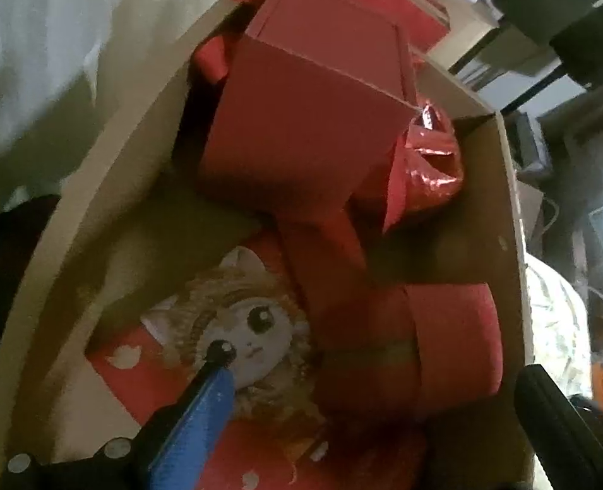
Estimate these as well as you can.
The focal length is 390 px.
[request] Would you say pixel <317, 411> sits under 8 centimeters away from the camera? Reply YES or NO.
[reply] NO.
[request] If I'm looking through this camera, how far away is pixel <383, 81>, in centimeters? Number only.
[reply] 18.4
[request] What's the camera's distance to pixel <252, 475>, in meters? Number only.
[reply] 0.169
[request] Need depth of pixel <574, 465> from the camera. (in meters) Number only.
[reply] 0.060
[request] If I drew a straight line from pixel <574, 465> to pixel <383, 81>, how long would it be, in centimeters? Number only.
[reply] 18.3
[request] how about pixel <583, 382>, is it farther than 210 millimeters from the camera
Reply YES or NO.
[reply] YES.
